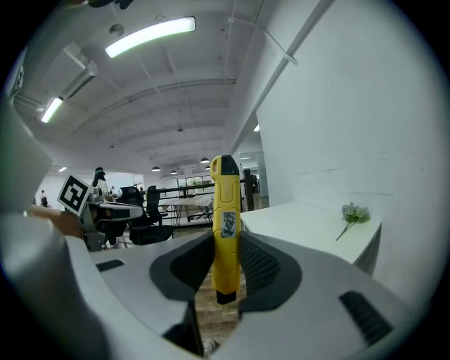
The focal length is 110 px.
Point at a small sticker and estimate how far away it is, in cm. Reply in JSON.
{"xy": [228, 216], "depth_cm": 10.3}
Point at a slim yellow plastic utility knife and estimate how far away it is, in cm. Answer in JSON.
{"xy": [226, 265], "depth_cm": 9.1}
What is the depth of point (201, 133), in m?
5.346
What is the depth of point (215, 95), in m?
2.875
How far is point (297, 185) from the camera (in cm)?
96.4
